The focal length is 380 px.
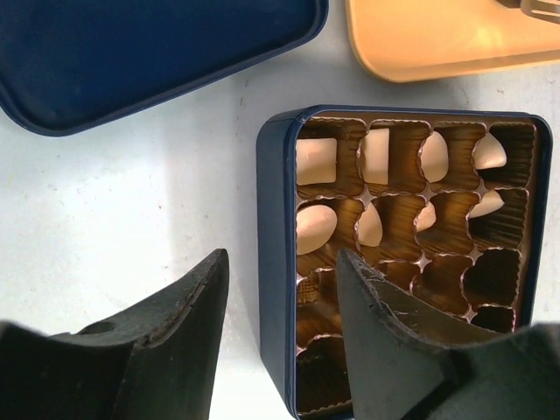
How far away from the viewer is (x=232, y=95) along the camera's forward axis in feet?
0.74

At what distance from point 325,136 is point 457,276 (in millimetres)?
137

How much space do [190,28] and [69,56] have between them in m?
0.07

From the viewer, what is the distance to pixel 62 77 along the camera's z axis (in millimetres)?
196

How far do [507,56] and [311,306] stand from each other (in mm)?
242

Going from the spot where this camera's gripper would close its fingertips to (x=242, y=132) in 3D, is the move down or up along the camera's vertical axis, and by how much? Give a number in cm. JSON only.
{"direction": "up", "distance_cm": 6.6}

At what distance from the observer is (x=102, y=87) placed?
0.20 meters

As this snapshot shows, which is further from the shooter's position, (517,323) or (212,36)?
(517,323)

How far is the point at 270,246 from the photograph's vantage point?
222 mm

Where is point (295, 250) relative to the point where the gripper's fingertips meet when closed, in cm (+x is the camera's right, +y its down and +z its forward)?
(0.7, 0.3, 4.7)

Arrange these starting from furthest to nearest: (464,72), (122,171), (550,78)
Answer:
(550,78) > (464,72) > (122,171)

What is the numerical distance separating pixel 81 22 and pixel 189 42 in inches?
2.14

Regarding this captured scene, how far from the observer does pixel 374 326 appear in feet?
0.28

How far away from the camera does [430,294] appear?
276 millimetres

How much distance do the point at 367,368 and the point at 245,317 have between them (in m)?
0.17

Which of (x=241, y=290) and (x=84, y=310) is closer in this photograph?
(x=84, y=310)

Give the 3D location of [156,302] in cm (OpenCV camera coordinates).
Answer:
(-3.0, 2.2, 9.2)

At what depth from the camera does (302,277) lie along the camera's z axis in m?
0.21

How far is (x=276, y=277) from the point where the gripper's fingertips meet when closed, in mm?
71

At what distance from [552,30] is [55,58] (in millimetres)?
357

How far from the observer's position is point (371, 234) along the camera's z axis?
252 millimetres

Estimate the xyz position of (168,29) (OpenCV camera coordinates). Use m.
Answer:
(-0.061, -0.100, 0.208)

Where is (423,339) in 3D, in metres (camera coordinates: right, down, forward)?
(0.024, 0.022, 0.062)

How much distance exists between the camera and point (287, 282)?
0.20 meters

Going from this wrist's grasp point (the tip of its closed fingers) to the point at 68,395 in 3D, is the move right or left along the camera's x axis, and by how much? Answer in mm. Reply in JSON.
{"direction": "left", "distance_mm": 26}

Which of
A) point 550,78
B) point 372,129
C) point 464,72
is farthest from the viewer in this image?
point 550,78
